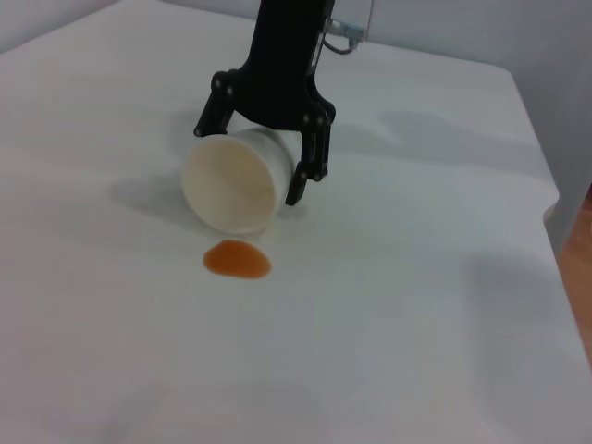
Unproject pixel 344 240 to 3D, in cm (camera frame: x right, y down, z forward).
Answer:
(4.0, 1.2, 41.5)

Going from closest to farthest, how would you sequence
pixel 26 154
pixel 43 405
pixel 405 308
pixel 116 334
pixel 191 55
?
pixel 43 405 → pixel 116 334 → pixel 405 308 → pixel 26 154 → pixel 191 55

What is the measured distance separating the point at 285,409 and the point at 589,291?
4.099ft

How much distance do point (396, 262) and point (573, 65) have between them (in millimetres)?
561

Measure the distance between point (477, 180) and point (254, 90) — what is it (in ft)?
0.799

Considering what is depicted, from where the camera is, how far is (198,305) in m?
0.336

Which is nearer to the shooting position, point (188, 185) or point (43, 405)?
point (43, 405)

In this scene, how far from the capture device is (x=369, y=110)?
24.73 inches

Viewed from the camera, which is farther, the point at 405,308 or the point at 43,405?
the point at 405,308

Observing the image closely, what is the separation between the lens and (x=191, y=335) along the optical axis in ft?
1.039

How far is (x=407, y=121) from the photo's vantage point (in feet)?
2.025

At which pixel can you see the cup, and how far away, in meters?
[232, 185], 0.398 meters

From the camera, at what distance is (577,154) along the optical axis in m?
0.859

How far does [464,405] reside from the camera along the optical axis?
0.303 m

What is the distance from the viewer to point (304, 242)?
404 mm

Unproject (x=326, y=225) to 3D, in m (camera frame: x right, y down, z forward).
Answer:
(0.028, 0.001, 0.428)

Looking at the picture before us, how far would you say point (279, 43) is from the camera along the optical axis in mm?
369

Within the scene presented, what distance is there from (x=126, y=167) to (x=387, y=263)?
0.220 metres
